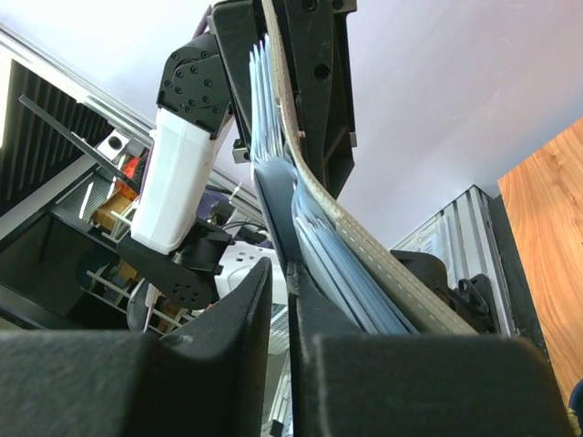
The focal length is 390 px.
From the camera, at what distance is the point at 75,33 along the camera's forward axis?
677 millimetres

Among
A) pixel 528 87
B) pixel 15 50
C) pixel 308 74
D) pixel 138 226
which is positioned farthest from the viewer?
pixel 15 50

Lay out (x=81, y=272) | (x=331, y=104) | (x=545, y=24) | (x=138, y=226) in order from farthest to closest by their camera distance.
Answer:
(x=81, y=272) → (x=545, y=24) → (x=138, y=226) → (x=331, y=104)

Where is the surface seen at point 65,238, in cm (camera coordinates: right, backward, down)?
(-251.2, -436.2, 21.7)

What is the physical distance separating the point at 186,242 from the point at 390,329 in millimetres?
381

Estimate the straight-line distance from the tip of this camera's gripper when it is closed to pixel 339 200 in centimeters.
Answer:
62.2

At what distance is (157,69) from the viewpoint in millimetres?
683

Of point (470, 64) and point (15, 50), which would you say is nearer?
point (470, 64)

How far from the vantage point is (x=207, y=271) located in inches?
17.48

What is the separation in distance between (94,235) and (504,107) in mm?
4526

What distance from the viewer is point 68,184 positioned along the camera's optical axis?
4.385 meters

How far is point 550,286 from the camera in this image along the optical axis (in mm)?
425

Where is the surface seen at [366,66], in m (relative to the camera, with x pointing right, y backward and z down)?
(0.115, -0.595, -0.233)

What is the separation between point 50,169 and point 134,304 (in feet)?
14.582

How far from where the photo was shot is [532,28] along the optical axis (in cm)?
51.3

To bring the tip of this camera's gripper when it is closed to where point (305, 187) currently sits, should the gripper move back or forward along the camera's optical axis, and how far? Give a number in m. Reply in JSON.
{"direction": "back", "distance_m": 0.028}

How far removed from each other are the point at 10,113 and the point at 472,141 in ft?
12.377

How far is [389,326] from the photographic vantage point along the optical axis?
10.0cm

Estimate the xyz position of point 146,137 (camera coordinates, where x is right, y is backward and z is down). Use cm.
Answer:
(-27.8, -75.1, -15.4)

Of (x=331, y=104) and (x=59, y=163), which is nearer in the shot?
(x=331, y=104)

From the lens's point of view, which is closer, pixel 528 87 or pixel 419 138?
pixel 528 87

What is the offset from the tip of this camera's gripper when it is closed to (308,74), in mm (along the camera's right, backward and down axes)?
(12, -41, -89)

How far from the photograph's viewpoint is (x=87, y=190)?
4.484 meters

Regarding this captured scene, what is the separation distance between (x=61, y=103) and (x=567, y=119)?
164.92 inches

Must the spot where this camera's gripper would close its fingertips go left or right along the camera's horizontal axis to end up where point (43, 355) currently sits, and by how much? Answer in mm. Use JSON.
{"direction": "left", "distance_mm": 17}

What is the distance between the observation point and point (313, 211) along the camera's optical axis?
0.390 ft

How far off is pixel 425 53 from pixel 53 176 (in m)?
4.808
